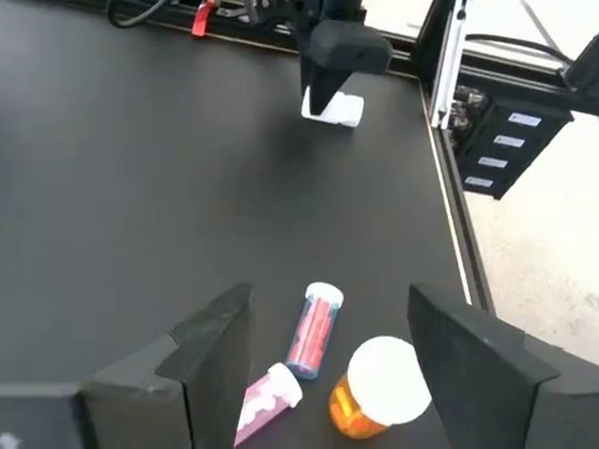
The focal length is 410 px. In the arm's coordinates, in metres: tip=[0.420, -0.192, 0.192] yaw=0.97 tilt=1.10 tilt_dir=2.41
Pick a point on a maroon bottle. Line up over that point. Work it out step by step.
Maroon bottle: at (270, 402)
Going straight down, the gripper lands: below the picture
Gap right in the picture ≈ 0.011 m
Gap up in the picture ≈ 0.025 m
Picture right, in the arm's axes = (cos(yaw), sin(yaw)) = (cos(0.97), sin(0.97)) = (0.565, 0.825)
Picture up, in the arm's axes = (-sin(yaw), cos(yaw)) = (-0.825, 0.565)
Move = gap right · picture right + gap up · picture up = 0.011 · (0.565, 0.825) + 0.025 · (-0.825, 0.565) = (-0.014, 0.023) m
Target = tip + move = (0.420, -0.192) + (-0.014, 0.023) = (0.406, -0.169) m
Length of the move = √((-0.014)² + 0.023²) = 0.027 m
Lined up to begin with (within 0.02 m)? 0.027 ≥ 0.02, so no
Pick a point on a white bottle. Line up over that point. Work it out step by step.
White bottle: at (333, 110)
Going straight down, the gripper lands: below the picture
Gap right in the picture ≈ 0.061 m
Gap up in the picture ≈ 0.317 m
Picture right, in the arm's axes = (cos(yaw), sin(yaw)) = (cos(0.97), sin(0.97)) = (0.565, 0.825)
Picture up, in the arm's axes = (-sin(yaw), cos(yaw)) = (-0.825, 0.565)
Move = gap right · picture right + gap up · picture up = 0.061 · (0.565, 0.825) + 0.317 · (-0.825, 0.565) = (-0.227, 0.229) m
Target = tip + move = (0.420, -0.192) + (-0.227, 0.229) = (0.193, 0.037) m
Length of the move = √((-0.227)² + 0.229²) = 0.322 m
Lined up to begin with (within 0.02 m)? 0.322 ≥ 0.02, so no
